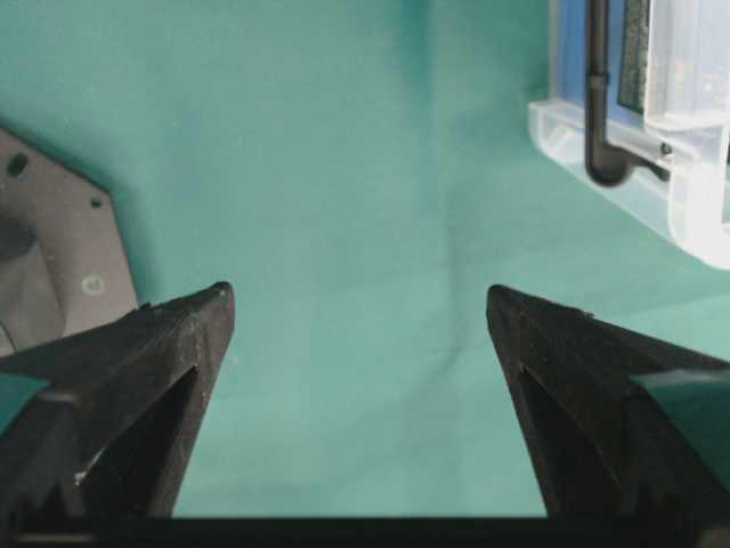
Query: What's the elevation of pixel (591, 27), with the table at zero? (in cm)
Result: It's 9.6 centimeters up.
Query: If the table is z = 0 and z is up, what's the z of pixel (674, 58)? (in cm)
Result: Its height is 16.1 centimeters.
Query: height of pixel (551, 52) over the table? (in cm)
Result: It's 0.0 centimeters up.
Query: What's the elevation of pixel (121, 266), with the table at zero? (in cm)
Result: Its height is 1.5 centimeters.
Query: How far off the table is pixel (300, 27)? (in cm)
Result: It's 0.0 centimeters up.
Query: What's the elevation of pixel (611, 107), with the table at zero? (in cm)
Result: Its height is 8.6 centimeters.
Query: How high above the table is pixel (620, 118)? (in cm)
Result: It's 9.1 centimeters up.
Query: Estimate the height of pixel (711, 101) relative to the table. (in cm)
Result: It's 16.7 centimeters up.
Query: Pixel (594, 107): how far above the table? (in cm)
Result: Its height is 10.0 centimeters.
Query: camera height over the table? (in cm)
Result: It's 39.3 centimeters up.
